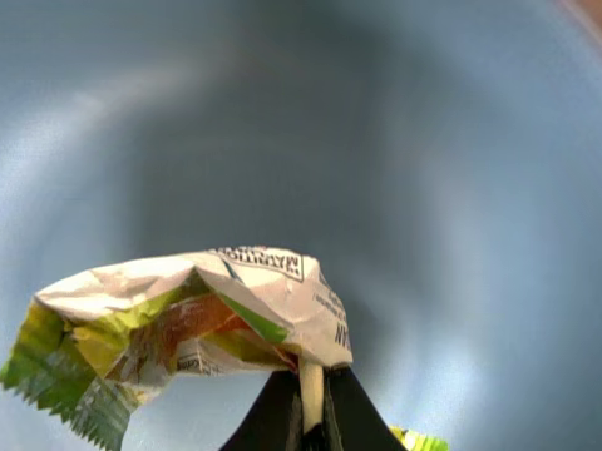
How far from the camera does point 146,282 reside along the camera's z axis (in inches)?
2.97

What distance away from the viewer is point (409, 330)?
0.413 feet

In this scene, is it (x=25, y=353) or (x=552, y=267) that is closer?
(x=25, y=353)

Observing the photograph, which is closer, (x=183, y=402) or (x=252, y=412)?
(x=252, y=412)

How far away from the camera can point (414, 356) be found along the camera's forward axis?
0.410 feet

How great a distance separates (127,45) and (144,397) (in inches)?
3.79

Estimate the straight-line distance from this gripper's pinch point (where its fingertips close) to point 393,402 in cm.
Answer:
4.4

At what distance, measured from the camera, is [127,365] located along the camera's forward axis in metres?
0.086

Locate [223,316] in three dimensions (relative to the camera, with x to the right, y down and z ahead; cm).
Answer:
(-1.7, 2.0, 9.1)

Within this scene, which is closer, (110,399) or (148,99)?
(110,399)

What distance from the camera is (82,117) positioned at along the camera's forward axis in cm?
11.7

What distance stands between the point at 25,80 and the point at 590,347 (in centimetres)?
19.2

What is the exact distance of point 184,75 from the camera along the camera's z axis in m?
0.120

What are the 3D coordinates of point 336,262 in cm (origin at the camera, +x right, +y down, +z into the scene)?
(1.1, 1.1, 12.4)

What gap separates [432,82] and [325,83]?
0.112ft

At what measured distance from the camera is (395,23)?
12.5cm

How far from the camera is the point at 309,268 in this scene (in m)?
0.081

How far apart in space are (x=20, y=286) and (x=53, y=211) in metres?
0.023

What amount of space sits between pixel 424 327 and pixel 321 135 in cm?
6.7

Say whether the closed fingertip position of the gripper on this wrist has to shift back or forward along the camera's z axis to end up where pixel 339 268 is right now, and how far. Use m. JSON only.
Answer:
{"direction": "forward", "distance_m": 0.029}

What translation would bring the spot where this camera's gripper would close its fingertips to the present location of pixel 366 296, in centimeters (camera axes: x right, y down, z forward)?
(2.0, -1.2, 3.0)

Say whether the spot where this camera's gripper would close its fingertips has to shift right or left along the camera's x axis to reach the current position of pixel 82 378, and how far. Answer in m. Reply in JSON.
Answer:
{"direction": "left", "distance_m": 0.043}

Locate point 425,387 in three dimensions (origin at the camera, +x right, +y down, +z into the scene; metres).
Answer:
(0.038, 0.050, 0.123)

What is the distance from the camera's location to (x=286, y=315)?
7.3 centimetres

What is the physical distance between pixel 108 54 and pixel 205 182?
0.046m
